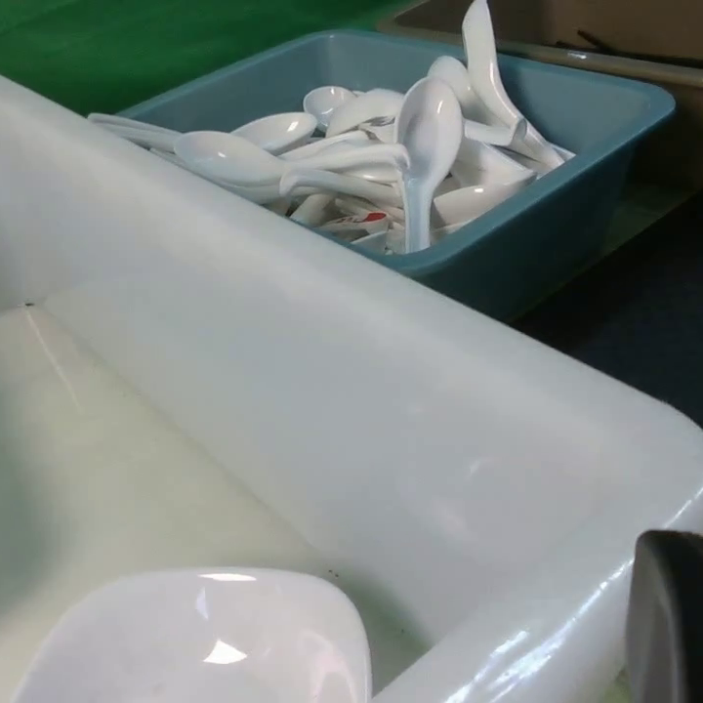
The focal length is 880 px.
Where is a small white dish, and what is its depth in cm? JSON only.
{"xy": [245, 636], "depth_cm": 34.1}
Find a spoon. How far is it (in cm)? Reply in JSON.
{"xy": [428, 125], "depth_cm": 50.8}
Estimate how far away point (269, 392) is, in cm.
33.9
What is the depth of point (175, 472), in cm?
42.3
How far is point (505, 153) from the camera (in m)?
0.516
